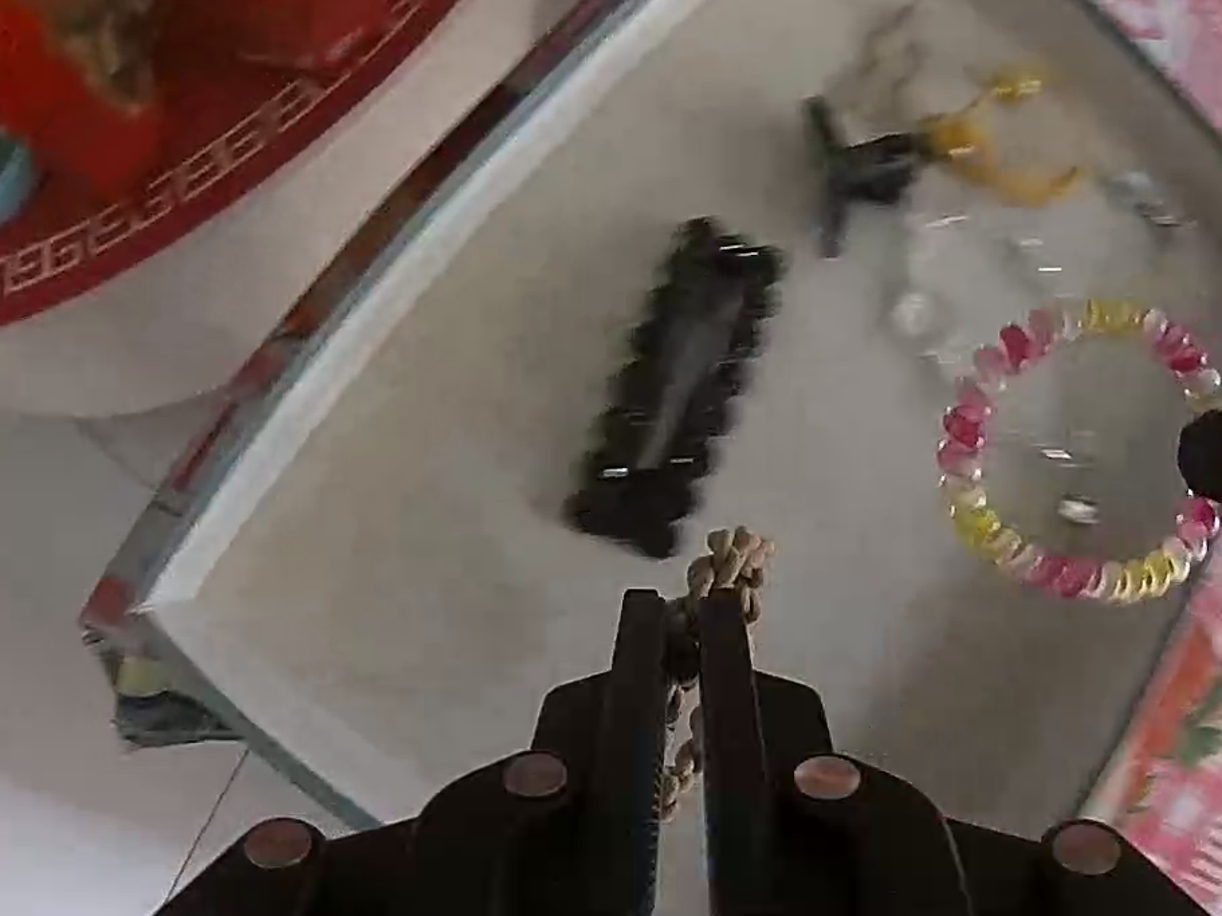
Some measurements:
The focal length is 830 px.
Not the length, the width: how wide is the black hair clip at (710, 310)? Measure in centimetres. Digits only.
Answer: 2.6
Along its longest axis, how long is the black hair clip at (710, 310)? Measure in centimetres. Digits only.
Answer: 7.6
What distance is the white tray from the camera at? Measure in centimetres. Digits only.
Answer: 17.3
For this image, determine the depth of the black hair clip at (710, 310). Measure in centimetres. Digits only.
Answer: 19.1
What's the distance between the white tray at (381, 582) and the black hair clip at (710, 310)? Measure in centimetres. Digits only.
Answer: 9.8
